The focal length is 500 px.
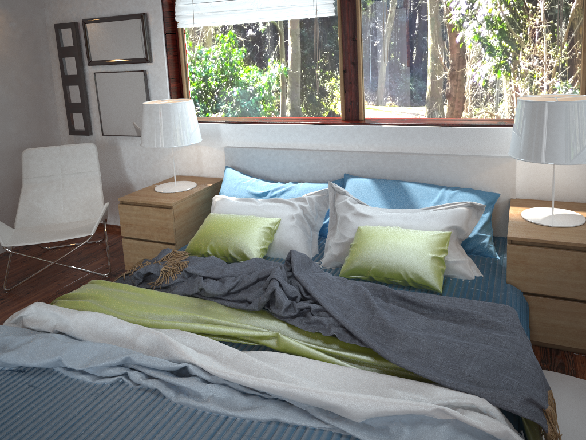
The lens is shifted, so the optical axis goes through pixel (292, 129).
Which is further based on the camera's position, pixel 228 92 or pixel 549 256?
pixel 228 92

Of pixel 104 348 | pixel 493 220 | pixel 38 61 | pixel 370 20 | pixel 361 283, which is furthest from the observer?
pixel 38 61

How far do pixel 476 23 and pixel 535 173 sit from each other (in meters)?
0.90

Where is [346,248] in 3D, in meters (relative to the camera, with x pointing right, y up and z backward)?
(0.27, -0.59, -2.48)

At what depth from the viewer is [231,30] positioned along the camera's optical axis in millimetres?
3530

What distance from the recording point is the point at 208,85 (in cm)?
369

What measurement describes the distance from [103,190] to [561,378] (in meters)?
3.42

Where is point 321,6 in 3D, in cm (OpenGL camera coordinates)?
(18, 78, -317)

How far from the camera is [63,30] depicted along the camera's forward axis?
3953mm

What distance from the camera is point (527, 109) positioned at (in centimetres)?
230

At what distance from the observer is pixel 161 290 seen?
7.46ft

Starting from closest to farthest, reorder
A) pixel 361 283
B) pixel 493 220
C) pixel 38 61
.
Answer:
pixel 361 283 → pixel 493 220 → pixel 38 61

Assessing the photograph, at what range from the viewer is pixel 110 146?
13.1 ft

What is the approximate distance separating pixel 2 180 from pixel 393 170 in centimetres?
289

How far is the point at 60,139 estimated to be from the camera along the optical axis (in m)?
4.22

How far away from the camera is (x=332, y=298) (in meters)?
1.91

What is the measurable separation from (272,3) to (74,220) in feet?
6.74

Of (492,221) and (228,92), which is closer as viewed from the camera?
(492,221)

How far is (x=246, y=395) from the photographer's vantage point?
159 centimetres

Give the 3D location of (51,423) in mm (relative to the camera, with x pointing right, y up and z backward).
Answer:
(-736, -895, -1523)

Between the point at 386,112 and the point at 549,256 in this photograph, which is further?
the point at 386,112

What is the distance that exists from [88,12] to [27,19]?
1.66 ft

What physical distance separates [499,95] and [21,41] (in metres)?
3.48
